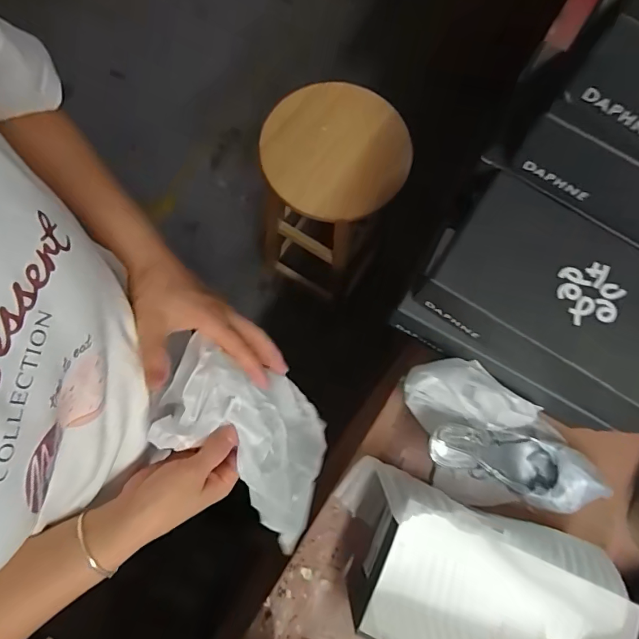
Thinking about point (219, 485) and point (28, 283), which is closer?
point (28, 283)

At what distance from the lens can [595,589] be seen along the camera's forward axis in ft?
1.620

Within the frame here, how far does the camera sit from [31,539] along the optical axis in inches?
14.44

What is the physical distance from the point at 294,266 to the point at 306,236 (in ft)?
0.838

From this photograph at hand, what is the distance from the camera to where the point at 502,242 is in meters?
0.538

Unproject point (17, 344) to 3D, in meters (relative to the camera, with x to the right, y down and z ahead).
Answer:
(-0.163, 0.013, 0.241)

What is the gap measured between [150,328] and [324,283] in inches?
37.92

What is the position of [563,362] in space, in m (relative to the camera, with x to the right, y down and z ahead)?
(0.259, 0.046, 0.475)

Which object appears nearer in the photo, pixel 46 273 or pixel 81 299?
pixel 46 273

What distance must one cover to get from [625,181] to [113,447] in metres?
0.545

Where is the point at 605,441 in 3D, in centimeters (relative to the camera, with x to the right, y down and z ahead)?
(41.1, 17.5, 64.1)

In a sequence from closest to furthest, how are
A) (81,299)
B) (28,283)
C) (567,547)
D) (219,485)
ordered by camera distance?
(28,283)
(81,299)
(219,485)
(567,547)

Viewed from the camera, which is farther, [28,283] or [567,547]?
[567,547]

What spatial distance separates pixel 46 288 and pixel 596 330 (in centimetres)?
49.2

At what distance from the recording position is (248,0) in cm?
170.9

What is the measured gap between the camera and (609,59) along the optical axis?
367 millimetres

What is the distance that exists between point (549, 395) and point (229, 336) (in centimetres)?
40.5

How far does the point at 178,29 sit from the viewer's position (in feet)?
5.911

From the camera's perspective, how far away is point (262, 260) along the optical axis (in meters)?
1.330

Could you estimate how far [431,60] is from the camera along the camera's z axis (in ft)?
5.421

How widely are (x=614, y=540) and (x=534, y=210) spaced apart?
1.534 ft

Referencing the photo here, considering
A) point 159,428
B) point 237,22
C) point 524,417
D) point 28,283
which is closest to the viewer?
point 28,283

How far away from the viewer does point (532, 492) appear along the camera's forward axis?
563 millimetres
